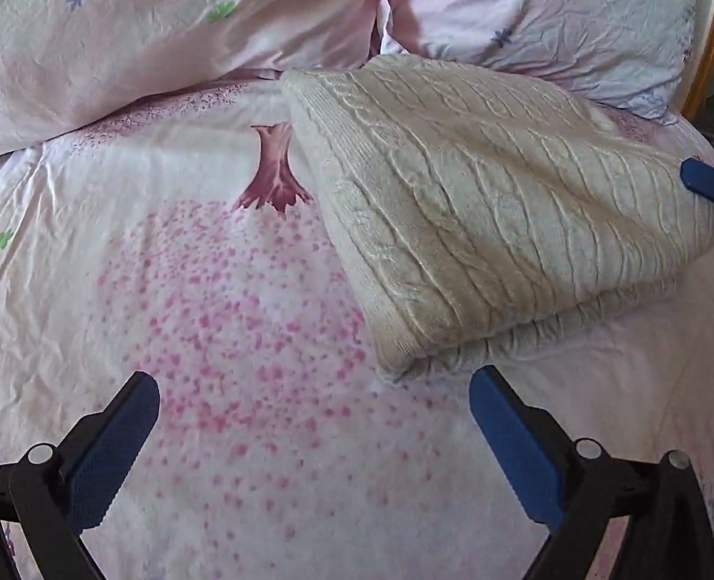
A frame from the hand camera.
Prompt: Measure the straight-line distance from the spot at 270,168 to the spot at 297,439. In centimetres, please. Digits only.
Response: 16.0

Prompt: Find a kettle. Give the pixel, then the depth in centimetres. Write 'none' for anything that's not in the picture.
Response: none

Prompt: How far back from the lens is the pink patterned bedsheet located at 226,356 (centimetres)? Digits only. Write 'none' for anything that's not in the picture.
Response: 15.1

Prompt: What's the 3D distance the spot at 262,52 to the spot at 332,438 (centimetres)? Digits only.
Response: 28.3

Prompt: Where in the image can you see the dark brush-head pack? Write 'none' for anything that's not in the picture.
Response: none

